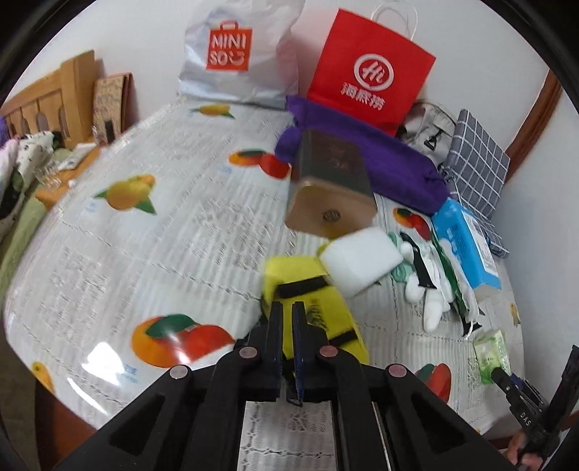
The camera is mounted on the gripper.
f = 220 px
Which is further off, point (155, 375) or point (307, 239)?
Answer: point (307, 239)
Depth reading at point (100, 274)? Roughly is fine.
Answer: roughly 145 millimeters
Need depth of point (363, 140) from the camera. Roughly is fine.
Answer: roughly 412 millimeters
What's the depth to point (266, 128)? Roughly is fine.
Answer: roughly 338 millimeters
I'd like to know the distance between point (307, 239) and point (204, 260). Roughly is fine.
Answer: roughly 105 millimeters
